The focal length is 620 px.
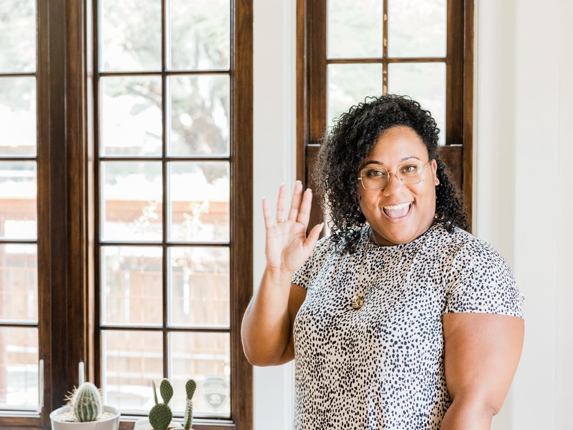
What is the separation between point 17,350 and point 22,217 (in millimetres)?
601

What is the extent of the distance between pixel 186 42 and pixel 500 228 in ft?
4.90

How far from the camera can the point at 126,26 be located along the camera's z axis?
2.67 m

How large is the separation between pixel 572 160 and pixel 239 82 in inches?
51.6

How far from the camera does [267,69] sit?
8.03 ft

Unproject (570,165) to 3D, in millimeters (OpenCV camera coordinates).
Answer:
(1042, -183, 2261)

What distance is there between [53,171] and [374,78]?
141 cm

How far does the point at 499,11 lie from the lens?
232cm

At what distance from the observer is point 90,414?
7.48ft

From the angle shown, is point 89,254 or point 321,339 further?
point 89,254

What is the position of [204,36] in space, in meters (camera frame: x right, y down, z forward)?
(-0.35, -0.76, 2.63)

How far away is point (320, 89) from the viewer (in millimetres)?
2526

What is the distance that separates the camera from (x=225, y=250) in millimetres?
2642

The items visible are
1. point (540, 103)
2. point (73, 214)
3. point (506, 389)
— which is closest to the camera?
point (506, 389)

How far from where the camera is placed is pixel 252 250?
2517mm

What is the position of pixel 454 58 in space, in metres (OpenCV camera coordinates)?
(0.67, -0.63, 2.47)

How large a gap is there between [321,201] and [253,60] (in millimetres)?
711

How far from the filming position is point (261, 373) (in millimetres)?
2478

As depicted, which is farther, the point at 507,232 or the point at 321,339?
the point at 507,232

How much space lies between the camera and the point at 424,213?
1.53 meters

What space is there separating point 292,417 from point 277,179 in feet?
3.14

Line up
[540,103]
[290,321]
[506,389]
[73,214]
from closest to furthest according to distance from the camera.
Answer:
[506,389] < [290,321] < [540,103] < [73,214]

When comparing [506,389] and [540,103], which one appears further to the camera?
[540,103]
